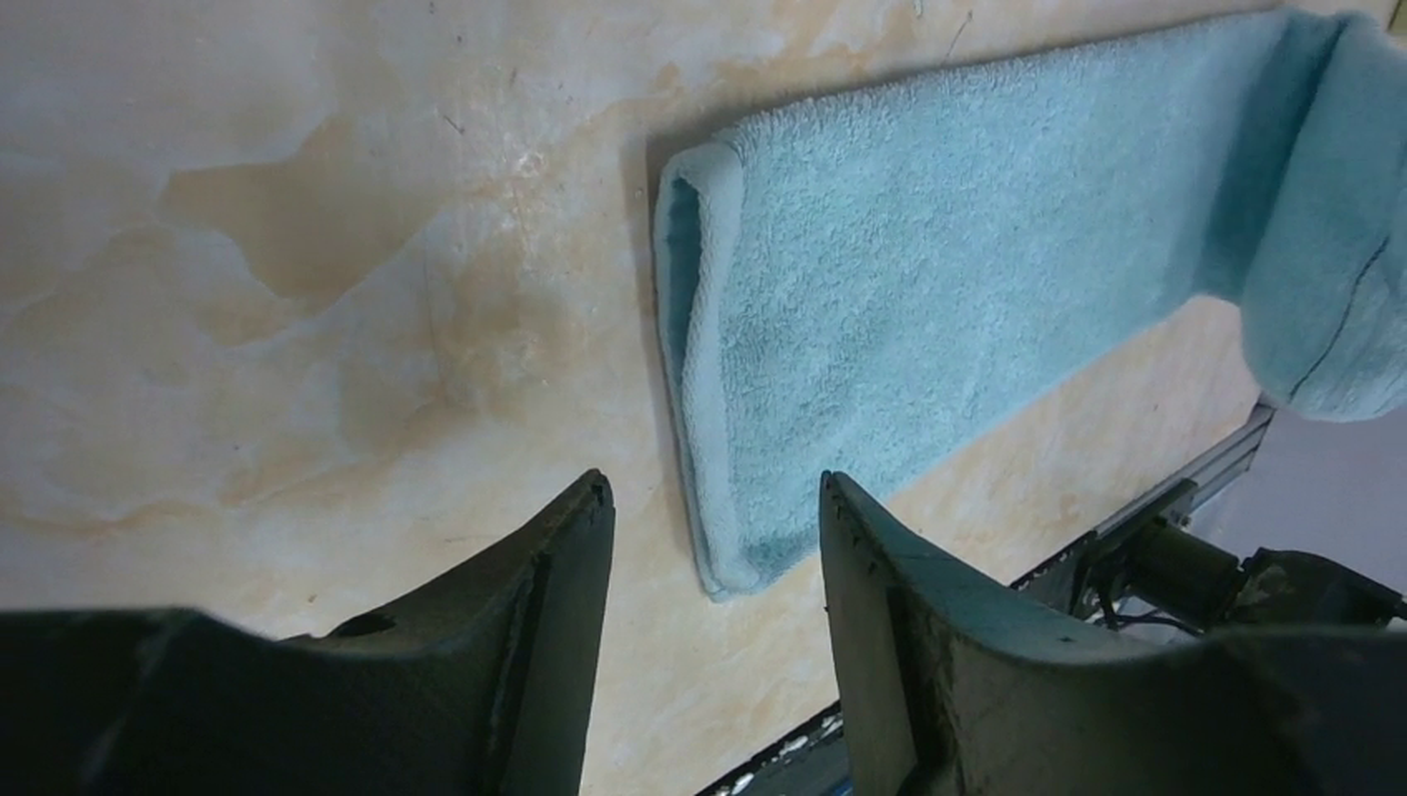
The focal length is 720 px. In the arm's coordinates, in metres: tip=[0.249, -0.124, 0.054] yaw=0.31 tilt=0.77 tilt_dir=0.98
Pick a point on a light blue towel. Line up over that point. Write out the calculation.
Light blue towel: pixel (929, 232)
Going straight down, the gripper lands at: (603, 412)
Error right in the image: about 0.119 m
Error up in the image: about 0.032 m
Image right, in the arm's axes = (cos(yaw), sin(yaw)) = (cos(0.31), sin(0.31)) = (0.952, 0.305)
Image up, in the arm's axes = (-sin(yaw), cos(yaw)) = (-0.305, 0.952)
Move = error right * image right + error up * image up = 0.119 * (0.952, 0.305) + 0.032 * (-0.305, 0.952) = (0.104, 0.067) m
New position = tip + move = (0.249, -0.124) + (0.104, 0.067) = (0.353, -0.057) m
Length of the move = sqrt(0.104^2 + 0.067^2) = 0.124 m
Lined up before the move (within 0.02 m)? 0.124 >= 0.02, so no
